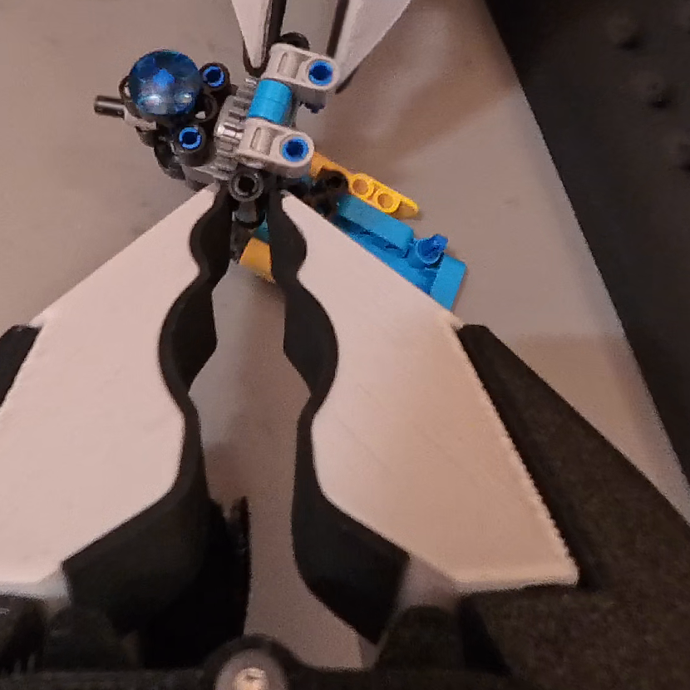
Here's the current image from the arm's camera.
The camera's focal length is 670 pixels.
**Question:** Check whether the distance from the camera to the small brick assembly near (239, 129) is below 32cm. Write 1 for yes and 0 for no.
**Answer:** 1

**Question:** The surface at (110, 101) and the surface at (645, 45): how much farther off is the second one in centimeters?
**Answer:** 6.2cm

**Question:** Checking: how far is the surface at (497, 88) from my camera right now in centimeters?
**Answer:** 21.8cm

**Question:** Using depth, how far is the small brick assembly near (239, 129) from the surface at (497, 88) in centimeters?
**Answer:** 11.6cm

**Question:** For this image, determine the depth of the surface at (50, 336). Use centimeters.
**Answer:** 8.8cm

**Question:** Estimate, in the real 3D scene, the distance from the surface at (645, 45) to the surface at (110, 101). Use centimeters.
**Answer:** 16.1cm

